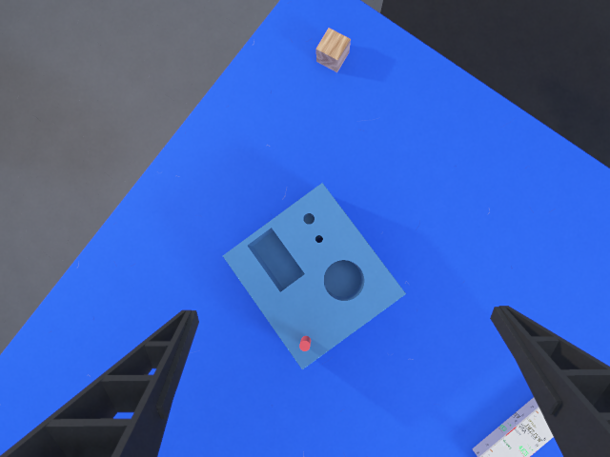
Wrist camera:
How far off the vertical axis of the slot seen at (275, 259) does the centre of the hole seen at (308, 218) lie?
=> about 48 millimeters
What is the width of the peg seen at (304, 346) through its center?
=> about 9 millimeters
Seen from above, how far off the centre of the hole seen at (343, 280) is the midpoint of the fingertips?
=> about 10 millimeters
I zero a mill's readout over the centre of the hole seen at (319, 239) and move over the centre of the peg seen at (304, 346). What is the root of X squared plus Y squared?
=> about 92 millimeters
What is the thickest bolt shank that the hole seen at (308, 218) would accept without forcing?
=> about 10 millimeters
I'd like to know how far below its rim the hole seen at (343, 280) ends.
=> about 31 millimeters
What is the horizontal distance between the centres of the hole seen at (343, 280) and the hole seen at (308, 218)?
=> about 64 millimeters
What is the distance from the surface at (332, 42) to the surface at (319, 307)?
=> about 267 millimeters
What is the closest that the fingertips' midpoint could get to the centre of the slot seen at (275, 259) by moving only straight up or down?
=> about 55 millimeters
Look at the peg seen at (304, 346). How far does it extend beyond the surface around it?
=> about 18 millimeters
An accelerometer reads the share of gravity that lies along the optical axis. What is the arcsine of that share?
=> about 84 degrees
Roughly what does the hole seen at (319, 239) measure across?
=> about 7 millimeters
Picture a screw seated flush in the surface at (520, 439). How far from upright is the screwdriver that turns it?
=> about 0 degrees
